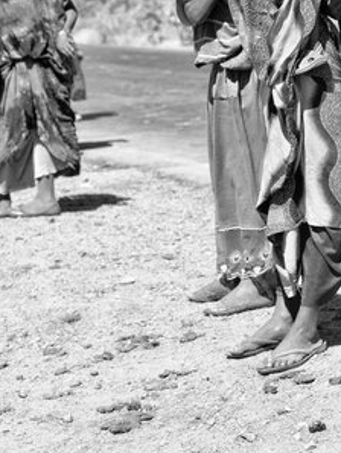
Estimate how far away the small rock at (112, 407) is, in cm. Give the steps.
Endpoints: (97, 412), (128, 403)
Actual size: about 10.6 cm
Apparent size = sqrt((128 - 97)^2 + (412 - 403)^2) = 32 px
Focal length: about 1500 px
Depth = focal length * actual size / apparent size = 1500 * 10.6 / 32 = 496.9 cm
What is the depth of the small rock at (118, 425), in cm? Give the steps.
Endpoints: (101, 430), (139, 415)
Actual size: about 13.1 cm
Apparent size = sqrt((139 - 101)^2 + (430 - 415)^2) = 41 px
Depth = focal length * actual size / apparent size = 1500 * 13.1 / 41 = 479.3 cm
